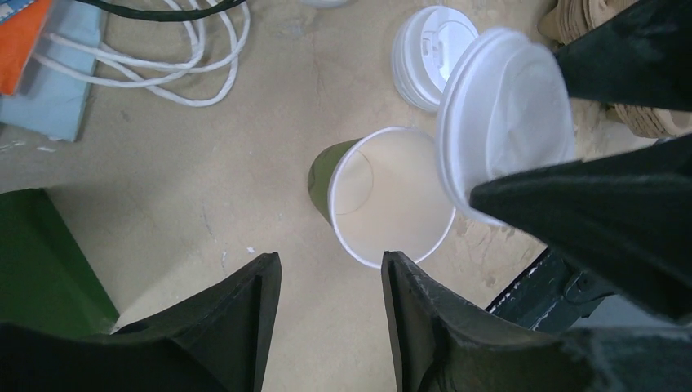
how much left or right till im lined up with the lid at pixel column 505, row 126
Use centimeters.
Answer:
right 7.3 centimeters
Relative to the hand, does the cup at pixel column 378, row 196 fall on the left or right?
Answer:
right
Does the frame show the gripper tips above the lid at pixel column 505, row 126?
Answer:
no
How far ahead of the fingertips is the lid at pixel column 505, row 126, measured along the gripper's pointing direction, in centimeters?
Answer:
4.0 centimeters
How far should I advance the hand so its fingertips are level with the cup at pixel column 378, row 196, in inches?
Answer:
5.1 inches
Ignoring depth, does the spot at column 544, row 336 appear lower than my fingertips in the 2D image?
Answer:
yes
